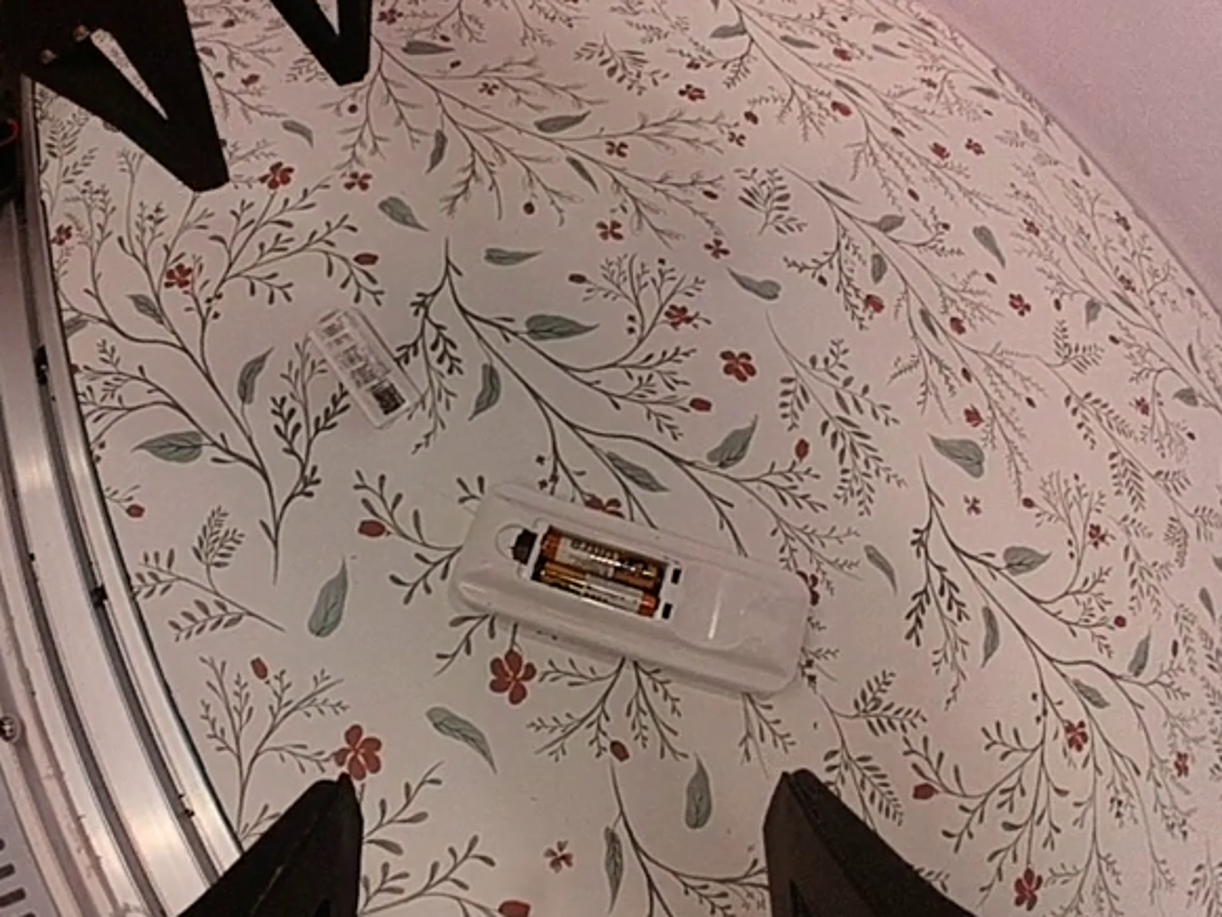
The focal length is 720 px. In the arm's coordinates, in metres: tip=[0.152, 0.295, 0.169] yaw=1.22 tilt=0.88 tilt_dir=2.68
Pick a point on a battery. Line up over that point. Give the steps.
Battery: pixel (564, 577)
Going straight down, the gripper lands at: (505, 785)
Error right in the image: about 0.020 m
Error up in the image: about 0.073 m
Image right, in the arm's axes = (cos(yaw), sin(yaw)) = (cos(1.22), sin(1.22)) = (0.344, 0.939)
Image up, in the arm's axes = (-sin(yaw), cos(yaw)) = (-0.939, 0.344)
Move = error right * image right + error up * image up = 0.020 * (0.344, 0.939) + 0.073 * (-0.939, 0.344) = (-0.062, 0.044) m
Target = tip + move = (0.152, 0.295) + (-0.062, 0.044) = (0.090, 0.339) m
Distance to move = sqrt((-0.062)^2 + 0.044^2) = 0.076 m
Lined up before the move (within 0.02 m)? 0.076 >= 0.02, so no
